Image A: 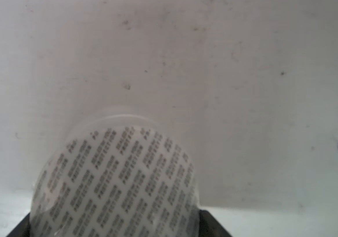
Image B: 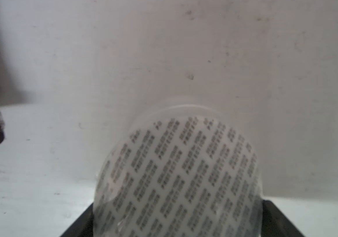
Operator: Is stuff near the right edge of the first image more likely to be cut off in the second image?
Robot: Yes
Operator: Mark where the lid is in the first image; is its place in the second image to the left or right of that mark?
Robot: Right
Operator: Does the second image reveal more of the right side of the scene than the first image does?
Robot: No
